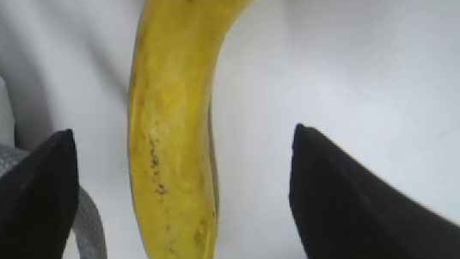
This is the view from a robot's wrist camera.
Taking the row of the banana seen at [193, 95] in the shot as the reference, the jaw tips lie below it.
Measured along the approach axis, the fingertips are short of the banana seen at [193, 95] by 4 centimetres.
